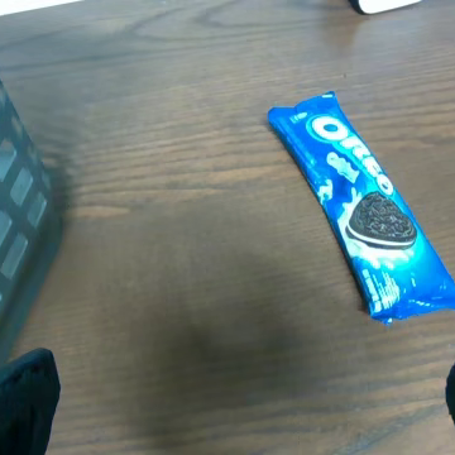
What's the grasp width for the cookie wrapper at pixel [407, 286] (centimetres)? ~5 centimetres
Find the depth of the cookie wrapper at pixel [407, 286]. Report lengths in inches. ~10 inches
